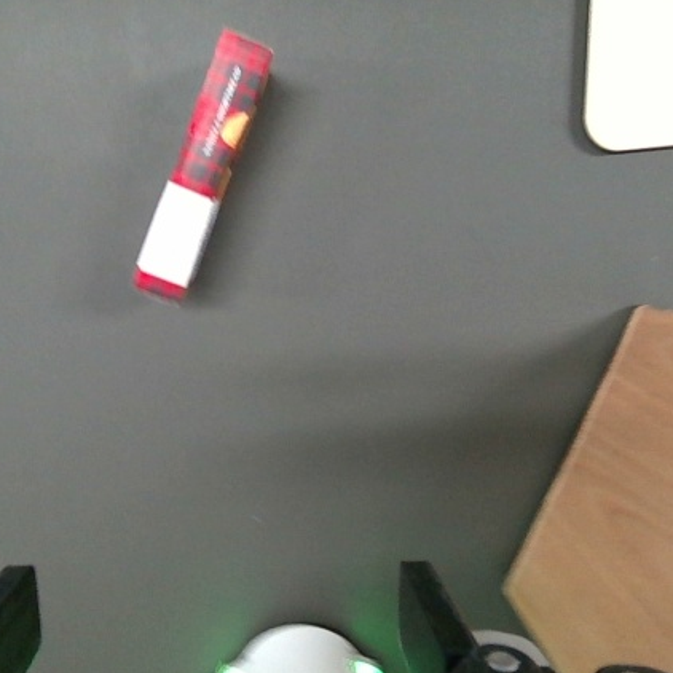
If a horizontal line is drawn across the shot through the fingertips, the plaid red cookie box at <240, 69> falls above it.
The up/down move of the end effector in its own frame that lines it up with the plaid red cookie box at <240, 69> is 8.9 inches up.
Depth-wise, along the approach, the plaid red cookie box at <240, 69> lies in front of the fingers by 13.7 inches.
